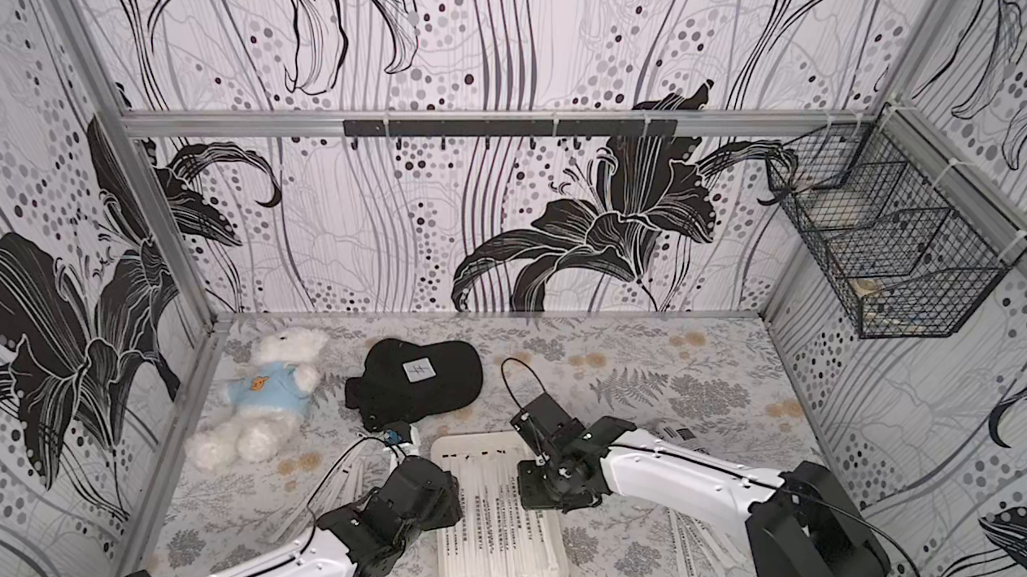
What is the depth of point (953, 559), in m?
0.818
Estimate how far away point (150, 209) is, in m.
1.043
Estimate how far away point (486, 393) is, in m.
1.112
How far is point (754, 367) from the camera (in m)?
1.155
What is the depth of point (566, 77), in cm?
90.7
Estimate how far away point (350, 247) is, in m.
1.154
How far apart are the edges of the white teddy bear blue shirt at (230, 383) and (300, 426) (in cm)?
17.1
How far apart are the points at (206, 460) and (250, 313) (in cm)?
41.2
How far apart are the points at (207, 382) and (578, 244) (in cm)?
76.6
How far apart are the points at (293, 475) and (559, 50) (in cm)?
79.0
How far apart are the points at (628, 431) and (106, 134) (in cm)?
89.6
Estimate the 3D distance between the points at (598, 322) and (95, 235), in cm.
91.4
